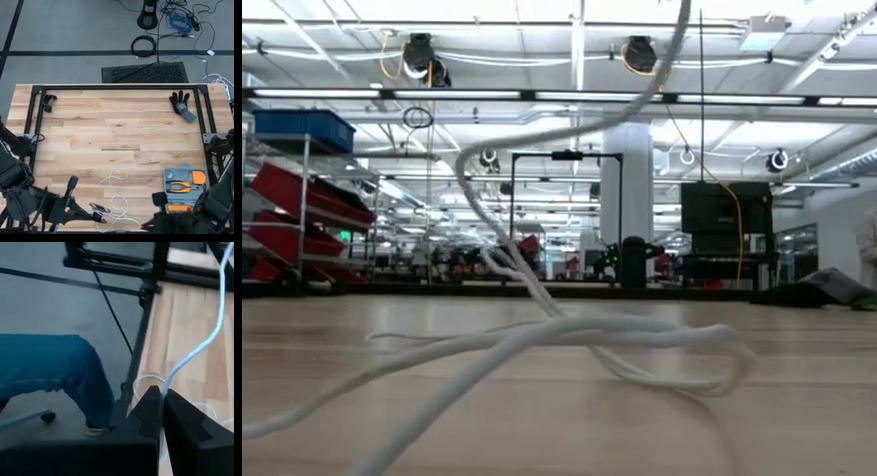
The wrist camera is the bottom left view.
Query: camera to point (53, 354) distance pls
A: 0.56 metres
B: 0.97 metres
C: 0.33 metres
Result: A
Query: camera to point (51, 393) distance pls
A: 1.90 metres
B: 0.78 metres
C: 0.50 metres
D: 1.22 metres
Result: D
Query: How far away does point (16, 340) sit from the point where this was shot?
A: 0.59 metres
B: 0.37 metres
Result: A
